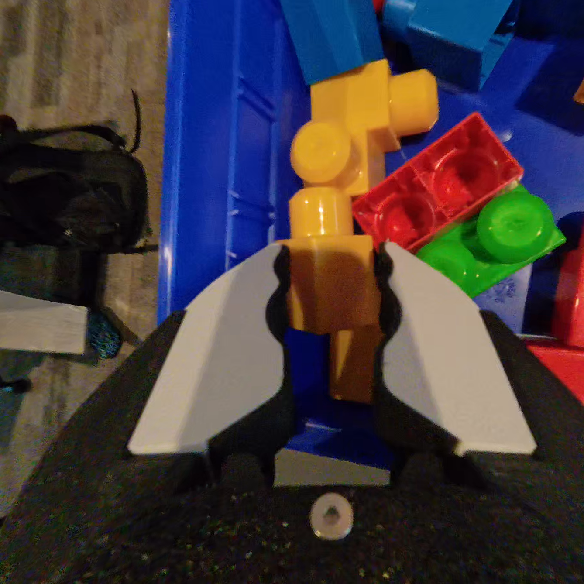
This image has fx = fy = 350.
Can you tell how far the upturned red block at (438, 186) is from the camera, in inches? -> I'd say 5.6 inches.
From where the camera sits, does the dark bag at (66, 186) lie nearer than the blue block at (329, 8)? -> No.
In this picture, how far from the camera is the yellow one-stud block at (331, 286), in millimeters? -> About 128 millimeters.
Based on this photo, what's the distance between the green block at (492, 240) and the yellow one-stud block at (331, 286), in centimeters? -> About 6.4 centimeters, straight-line.
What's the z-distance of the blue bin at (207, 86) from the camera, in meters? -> 0.126 meters.
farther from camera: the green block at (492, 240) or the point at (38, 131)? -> The point at (38, 131) lies farther out.
